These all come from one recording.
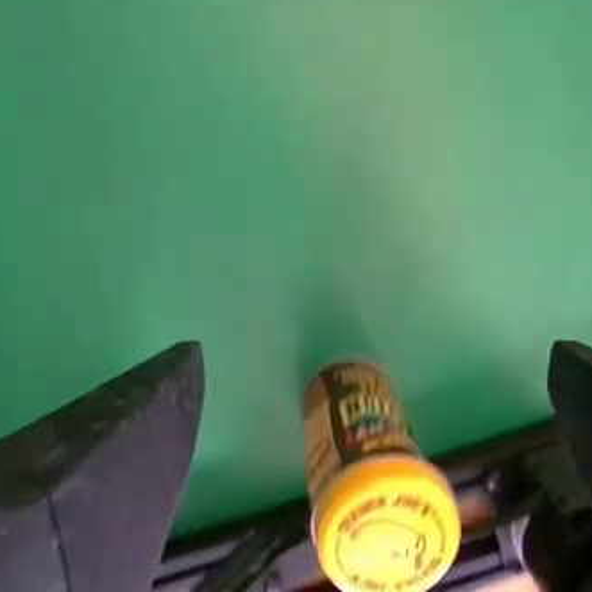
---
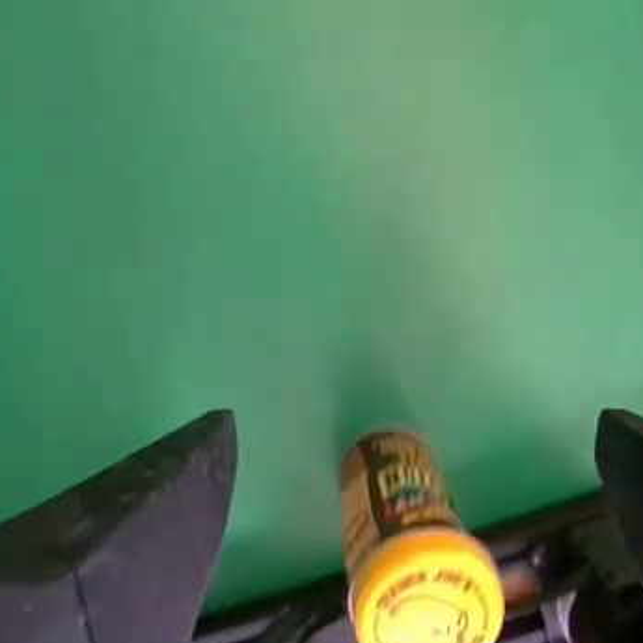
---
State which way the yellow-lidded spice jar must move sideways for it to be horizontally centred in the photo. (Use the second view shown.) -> left
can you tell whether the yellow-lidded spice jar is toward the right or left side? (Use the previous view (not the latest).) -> right
